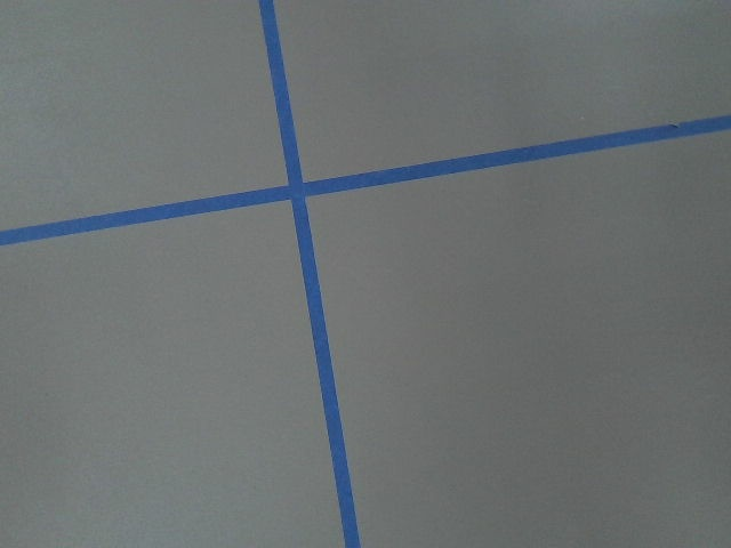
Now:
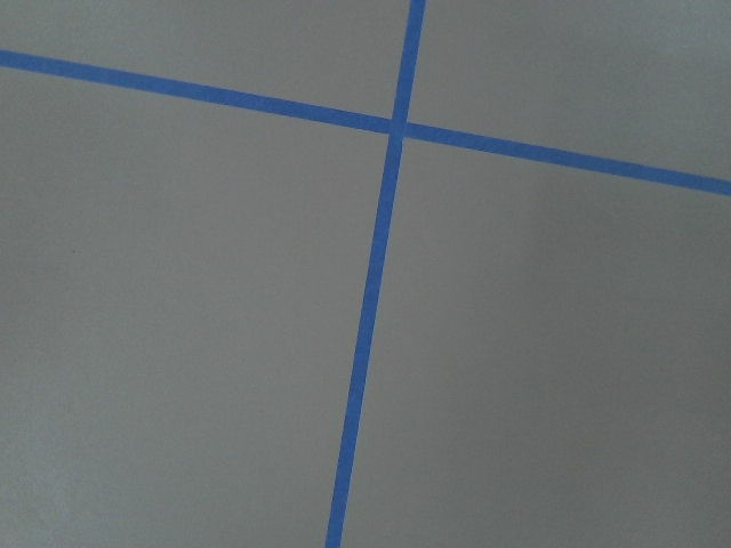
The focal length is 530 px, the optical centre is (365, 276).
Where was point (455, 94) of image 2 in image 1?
[338, 142]
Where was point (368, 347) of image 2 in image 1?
[335, 398]
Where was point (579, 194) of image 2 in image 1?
[484, 193]
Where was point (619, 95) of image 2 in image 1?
[491, 90]
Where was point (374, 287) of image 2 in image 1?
[322, 341]
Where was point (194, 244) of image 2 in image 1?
[149, 355]
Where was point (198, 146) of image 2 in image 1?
[126, 267]
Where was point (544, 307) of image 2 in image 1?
[487, 308]
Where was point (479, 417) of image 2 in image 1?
[461, 430]
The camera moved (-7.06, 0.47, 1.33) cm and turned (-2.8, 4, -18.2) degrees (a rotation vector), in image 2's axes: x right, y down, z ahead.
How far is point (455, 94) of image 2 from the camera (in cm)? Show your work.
In image 1: (338, 142)
Lens distortion: small
With the camera's turn undone = (338, 142) rotated by (2.8, -4, 18.2) degrees = (349, 106)
Parallax in x = 349 - 455 = -106 px
Pixels from centre = 349 - 365 = -16 px
Depth = (focal length × move right - pixels from centre × move ahead) / parallax = (530 × (-7.06) - (-16) × 1.33) / (-106) = (-3741.8 - (-21.28)) / (-106) = -3720.52 / (-106) = 35.1 cm
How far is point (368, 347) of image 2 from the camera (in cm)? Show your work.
In image 1: (335, 398)
Lens distortion: small
With the camera's turn undone = (335, 398) rotated by (2.8, -4, 18.2) degrees = (266, 351)
Parallax in x = 266 - 368 = -102 px
Pixels from centre = 266 - 365 = -99 px
Depth = (focal length × move right - pixels from centre × move ahead) / parallax = (530 × (-7.06) - (-99) × 1.33) / (-102) = (-3741.8 - (-131.67)) / (-102) = -3610.13 / (-102) = 35.4 cm
